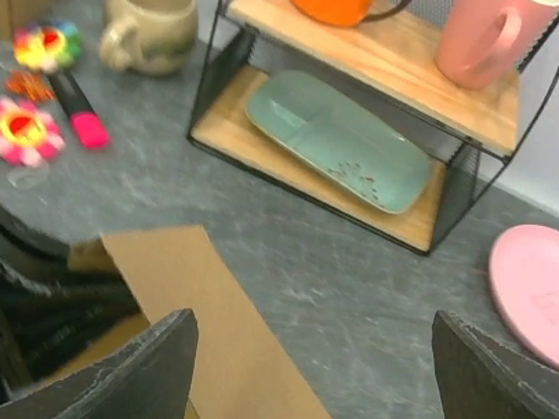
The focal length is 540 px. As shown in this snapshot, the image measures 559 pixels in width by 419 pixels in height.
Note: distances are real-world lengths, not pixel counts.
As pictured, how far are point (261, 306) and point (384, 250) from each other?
16.4 cm

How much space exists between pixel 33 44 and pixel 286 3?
28.1 cm

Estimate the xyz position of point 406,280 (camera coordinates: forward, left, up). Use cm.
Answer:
(56.6, -13.6, -7.6)

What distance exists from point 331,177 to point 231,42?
6.79 inches

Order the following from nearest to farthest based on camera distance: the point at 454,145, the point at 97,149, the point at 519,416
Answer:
the point at 519,416 < the point at 97,149 < the point at 454,145

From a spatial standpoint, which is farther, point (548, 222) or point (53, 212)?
point (548, 222)

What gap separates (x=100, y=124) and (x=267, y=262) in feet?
0.712

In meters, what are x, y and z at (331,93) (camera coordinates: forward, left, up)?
(0.665, -0.065, 0.141)

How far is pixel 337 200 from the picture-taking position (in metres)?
0.591

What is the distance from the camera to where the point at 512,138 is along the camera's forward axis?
0.488 metres

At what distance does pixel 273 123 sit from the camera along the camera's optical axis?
2.015ft

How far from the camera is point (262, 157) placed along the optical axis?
598 mm

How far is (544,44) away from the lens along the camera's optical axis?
60.9 cm

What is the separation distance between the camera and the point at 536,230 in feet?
2.111

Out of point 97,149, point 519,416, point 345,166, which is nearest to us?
point 519,416

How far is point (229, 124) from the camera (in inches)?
24.22

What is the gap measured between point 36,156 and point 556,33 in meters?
0.562

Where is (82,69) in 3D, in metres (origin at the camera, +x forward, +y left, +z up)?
(0.622, 0.216, 0.153)

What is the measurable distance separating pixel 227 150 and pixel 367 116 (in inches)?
7.13

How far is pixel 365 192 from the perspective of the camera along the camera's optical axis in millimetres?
593

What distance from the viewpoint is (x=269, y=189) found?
591mm

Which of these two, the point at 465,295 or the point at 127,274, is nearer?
the point at 127,274

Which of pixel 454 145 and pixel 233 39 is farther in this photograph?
pixel 454 145
